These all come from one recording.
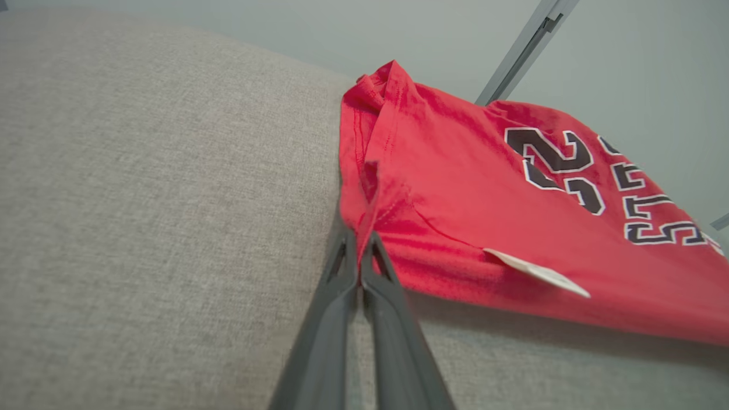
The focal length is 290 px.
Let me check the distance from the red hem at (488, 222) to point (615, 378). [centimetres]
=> Roughly 11.1 centimeters
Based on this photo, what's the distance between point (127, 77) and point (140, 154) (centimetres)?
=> Roughly 8.5 centimeters
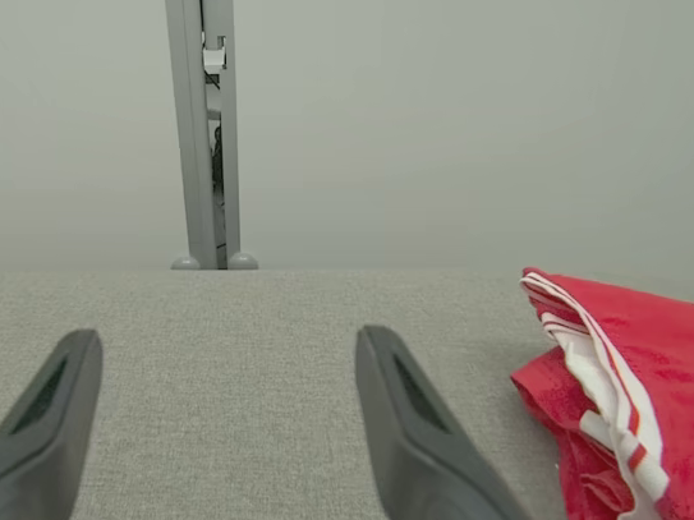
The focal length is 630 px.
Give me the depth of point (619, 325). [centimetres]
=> Roughly 33.0 centimeters
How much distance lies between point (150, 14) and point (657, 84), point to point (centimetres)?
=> Roughly 54.6 centimeters
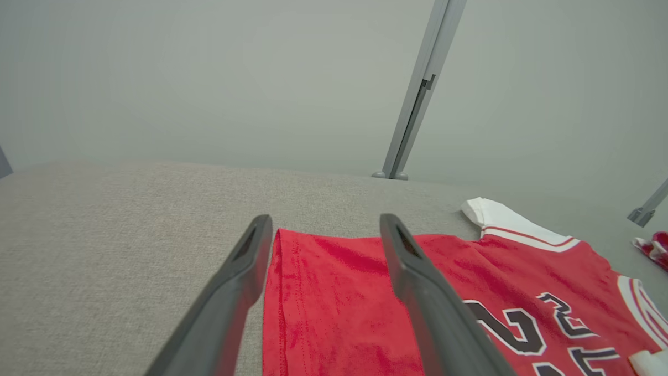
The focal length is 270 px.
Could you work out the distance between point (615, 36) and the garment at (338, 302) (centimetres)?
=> Roughly 94.1 centimeters
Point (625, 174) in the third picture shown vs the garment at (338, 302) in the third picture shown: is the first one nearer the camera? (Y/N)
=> N
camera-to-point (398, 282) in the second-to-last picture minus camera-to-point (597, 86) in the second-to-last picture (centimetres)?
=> Roughly -25.7 centimeters
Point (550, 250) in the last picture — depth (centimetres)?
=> Roughly 31.5 centimeters
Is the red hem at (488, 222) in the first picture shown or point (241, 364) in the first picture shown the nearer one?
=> Point (241, 364) in the first picture shown
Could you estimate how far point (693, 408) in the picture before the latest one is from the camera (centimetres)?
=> Roughly 27.1 centimeters
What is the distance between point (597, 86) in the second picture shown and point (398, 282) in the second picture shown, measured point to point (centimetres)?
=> Roughly 39.7 centimeters
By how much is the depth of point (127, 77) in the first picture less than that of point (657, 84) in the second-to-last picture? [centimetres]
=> 56.3 centimeters
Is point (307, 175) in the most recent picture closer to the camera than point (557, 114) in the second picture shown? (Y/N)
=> Y
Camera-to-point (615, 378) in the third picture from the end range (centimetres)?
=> Roughly 14.7 centimeters
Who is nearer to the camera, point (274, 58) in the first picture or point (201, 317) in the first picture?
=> Point (201, 317) in the first picture
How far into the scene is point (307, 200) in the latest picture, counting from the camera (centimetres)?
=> Roughly 34.5 centimeters
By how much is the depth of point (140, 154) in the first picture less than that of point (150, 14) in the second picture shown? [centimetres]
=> 51.3 centimeters
